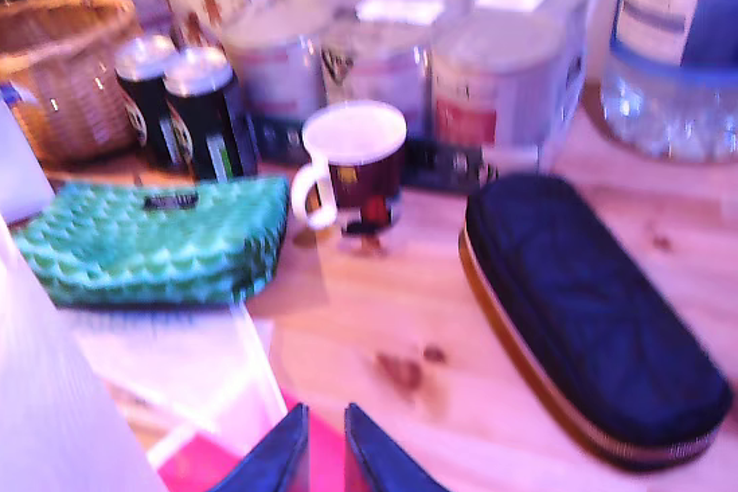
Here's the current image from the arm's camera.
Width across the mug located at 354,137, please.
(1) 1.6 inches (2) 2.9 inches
(2) 2.9 inches
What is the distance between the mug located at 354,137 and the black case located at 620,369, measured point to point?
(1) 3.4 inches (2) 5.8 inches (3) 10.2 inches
(3) 10.2 inches
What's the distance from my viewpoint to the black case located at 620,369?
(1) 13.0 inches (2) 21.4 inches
(1) 13.0 inches
